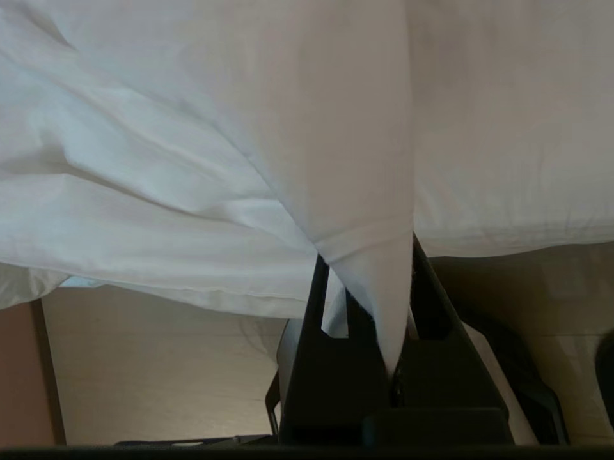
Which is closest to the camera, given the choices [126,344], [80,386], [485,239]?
[485,239]

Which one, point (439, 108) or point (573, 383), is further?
point (573, 383)

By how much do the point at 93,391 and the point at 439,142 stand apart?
1906 millimetres

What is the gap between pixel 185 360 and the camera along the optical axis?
4.604 ft

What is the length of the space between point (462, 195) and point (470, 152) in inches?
1.31

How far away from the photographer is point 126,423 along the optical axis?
1.67 meters

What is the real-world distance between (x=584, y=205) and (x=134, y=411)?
1.75m

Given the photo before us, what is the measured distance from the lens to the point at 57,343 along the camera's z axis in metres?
1.87

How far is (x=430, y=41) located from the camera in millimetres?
305

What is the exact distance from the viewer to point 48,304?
1.84 metres

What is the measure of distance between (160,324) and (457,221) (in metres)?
1.33

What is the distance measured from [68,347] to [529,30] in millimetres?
2044

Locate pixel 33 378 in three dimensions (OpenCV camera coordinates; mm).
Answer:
(-1150, 627, 1825)

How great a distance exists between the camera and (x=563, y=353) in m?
0.83

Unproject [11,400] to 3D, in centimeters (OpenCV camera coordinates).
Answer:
(-119.1, 69.1, 175.4)

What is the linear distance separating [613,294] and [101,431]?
6.313 ft

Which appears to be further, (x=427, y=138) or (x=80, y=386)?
(x=80, y=386)

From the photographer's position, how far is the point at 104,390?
5.650ft

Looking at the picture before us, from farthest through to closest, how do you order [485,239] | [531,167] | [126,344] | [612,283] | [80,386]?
[80,386], [126,344], [612,283], [485,239], [531,167]

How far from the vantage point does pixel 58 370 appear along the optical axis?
1910 millimetres

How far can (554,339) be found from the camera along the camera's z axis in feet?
2.73

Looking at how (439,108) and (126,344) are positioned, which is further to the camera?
(126,344)

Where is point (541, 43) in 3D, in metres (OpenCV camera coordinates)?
(0.155, -0.124, 0.262)
